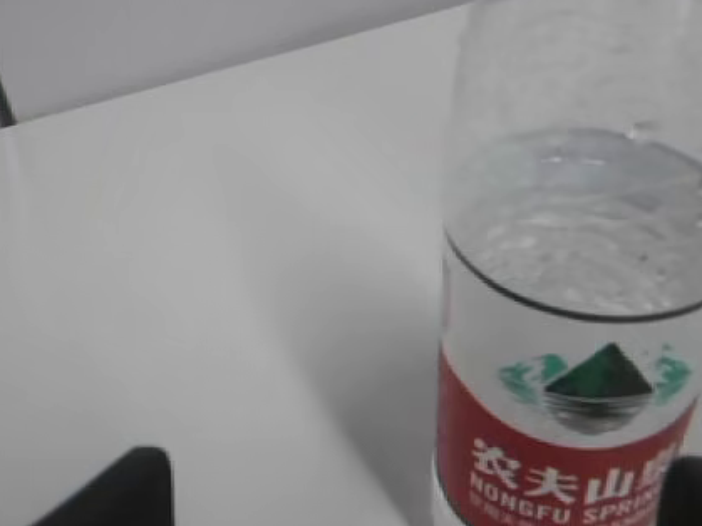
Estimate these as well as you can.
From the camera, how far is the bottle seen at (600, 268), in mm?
144
